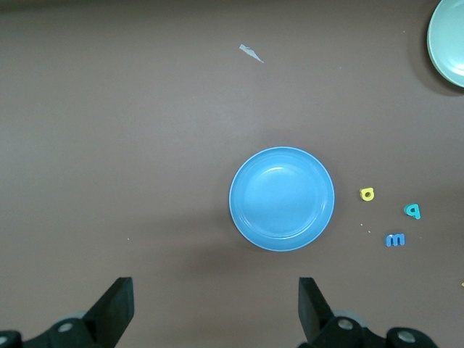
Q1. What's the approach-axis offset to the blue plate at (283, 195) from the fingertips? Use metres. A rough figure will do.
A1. 0.38 metres

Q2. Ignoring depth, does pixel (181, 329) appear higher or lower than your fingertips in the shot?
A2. lower

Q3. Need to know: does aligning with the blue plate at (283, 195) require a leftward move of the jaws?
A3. nope

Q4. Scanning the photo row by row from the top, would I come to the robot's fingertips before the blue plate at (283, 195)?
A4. nope

